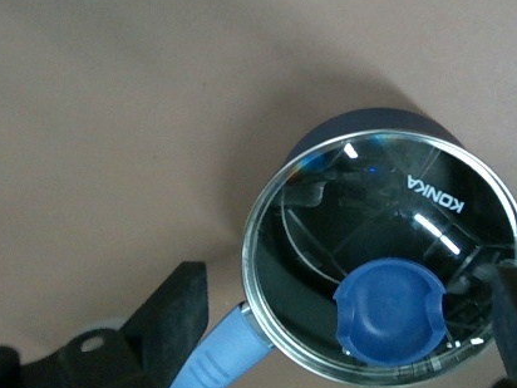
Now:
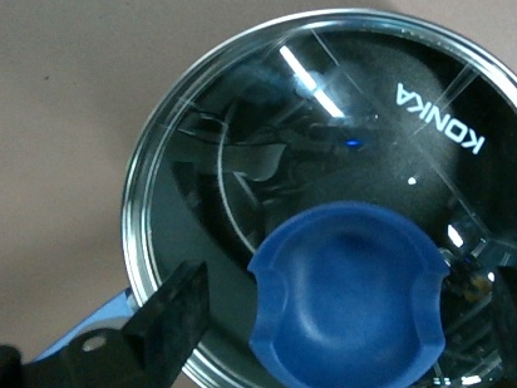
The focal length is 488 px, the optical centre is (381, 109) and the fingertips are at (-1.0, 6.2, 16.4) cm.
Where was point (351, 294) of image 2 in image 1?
[390, 306]
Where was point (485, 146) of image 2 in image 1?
[464, 207]
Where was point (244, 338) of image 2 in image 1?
[316, 330]
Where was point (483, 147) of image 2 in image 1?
[463, 208]
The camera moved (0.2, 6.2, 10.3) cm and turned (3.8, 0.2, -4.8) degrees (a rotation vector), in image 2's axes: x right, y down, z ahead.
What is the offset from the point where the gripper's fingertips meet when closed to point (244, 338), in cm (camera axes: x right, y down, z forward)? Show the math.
Match in image 1: (316, 330)
Lens distortion: small
Without the rotation = (316, 330) rotated by (-3.8, -0.2, 4.8) degrees = (292, 364)
Parallax in x = 292 − 244 = 48 px
Pixels from centre = 292 − 381 = -89 px
Depth = (focal length × move right − pixels from centre × move ahead) ÷ parallax = (488 × 0.2 − (-89) × 10.3) ÷ 48 = (97.6 − (-916.7)) ÷ 48 = 1014.3 ÷ 48 = 21.1 cm
Right of the camera = (x − centre x) × depth ÷ focal length = (244 − 381) × 21.1 ÷ 488 = -5.9 cm
Down from the camera = (y − centre y) × depth ÷ focal length = (338 − 109) × 21.1 ÷ 488 = 9.9 cm
From the fingertips = (right, down, depth) − fingertips = (-5.9, 9.9, 21.1) − (-1.0, 6.2, 16.4) = (-4.9, 3.7, 4.7) cm
Would the fingertips close on that exact spot? no
